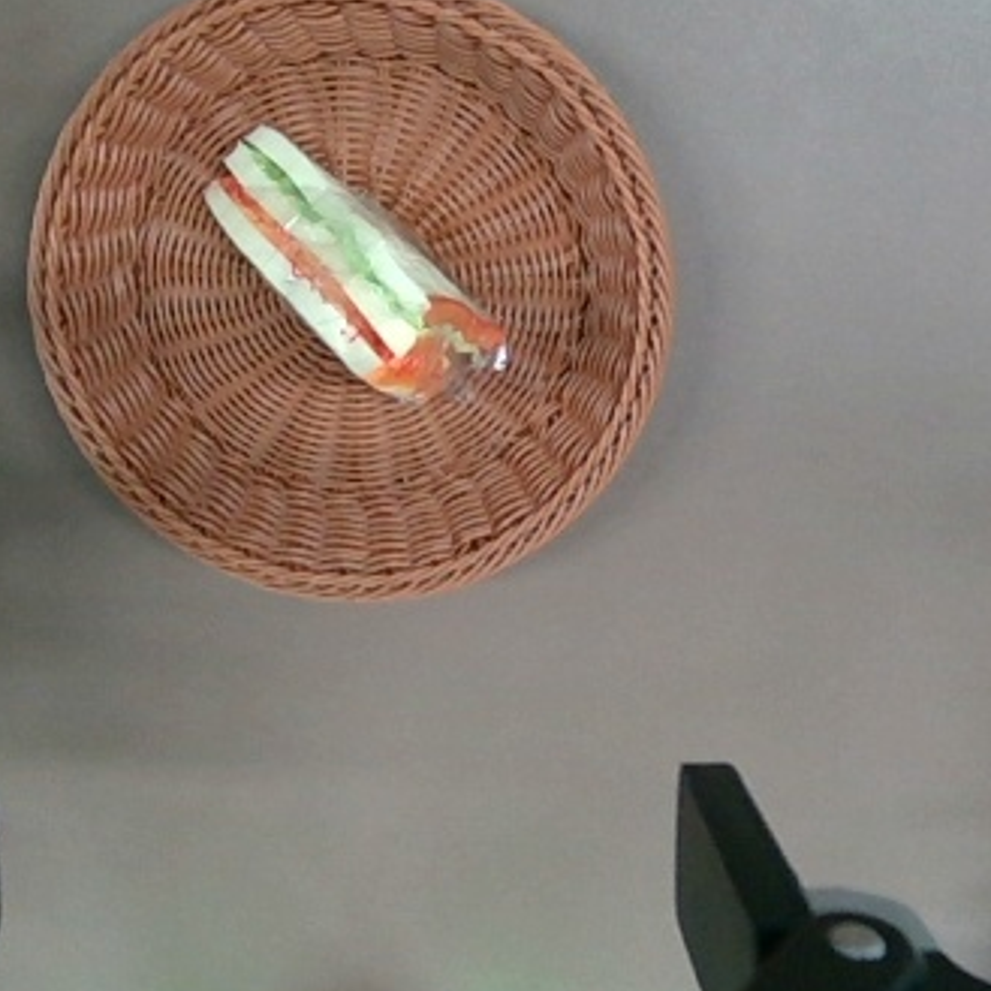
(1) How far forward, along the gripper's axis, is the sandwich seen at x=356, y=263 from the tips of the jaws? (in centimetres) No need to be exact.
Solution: 33 centimetres.
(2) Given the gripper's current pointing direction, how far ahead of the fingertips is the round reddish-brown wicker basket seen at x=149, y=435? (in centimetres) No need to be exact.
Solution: 41 centimetres.
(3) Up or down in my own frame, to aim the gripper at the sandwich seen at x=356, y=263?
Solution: Up.
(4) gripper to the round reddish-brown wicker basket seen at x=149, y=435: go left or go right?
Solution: Left.
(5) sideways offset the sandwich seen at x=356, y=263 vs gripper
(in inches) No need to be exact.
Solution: Left 2 inches.
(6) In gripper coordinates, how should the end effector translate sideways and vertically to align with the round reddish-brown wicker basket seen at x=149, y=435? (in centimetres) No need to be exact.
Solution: Left 16 centimetres, down 4 centimetres.
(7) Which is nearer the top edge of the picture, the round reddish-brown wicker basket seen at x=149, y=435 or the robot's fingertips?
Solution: The round reddish-brown wicker basket seen at x=149, y=435.
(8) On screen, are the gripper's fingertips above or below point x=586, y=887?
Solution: Above.
